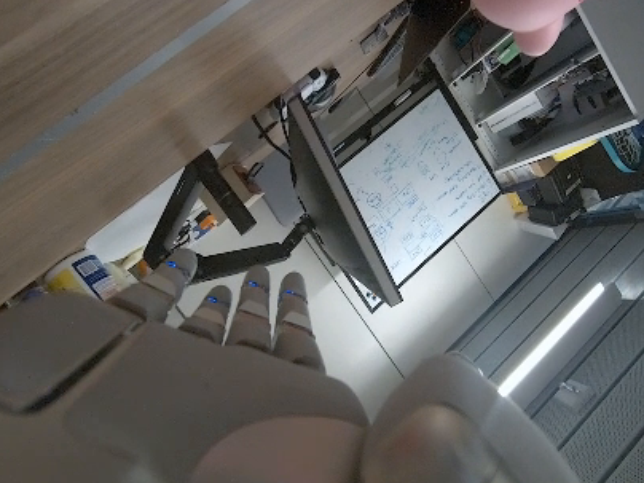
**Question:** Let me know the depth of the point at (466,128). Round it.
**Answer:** The depth is 2.47 m.

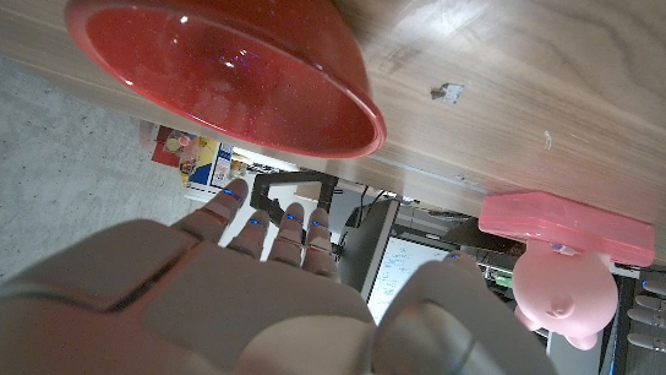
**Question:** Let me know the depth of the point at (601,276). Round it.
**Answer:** The depth is 0.34 m.

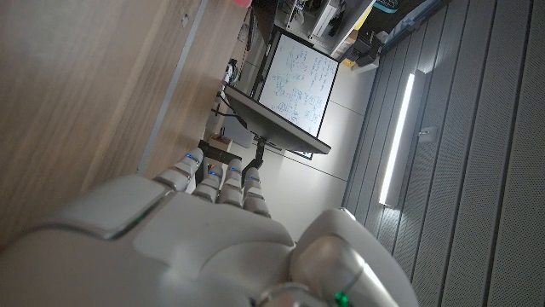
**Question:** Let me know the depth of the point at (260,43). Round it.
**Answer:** The depth is 2.28 m.

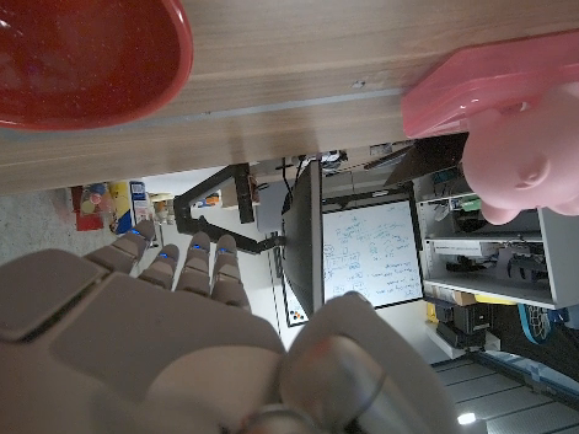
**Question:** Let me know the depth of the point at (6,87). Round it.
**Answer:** The depth is 0.15 m.

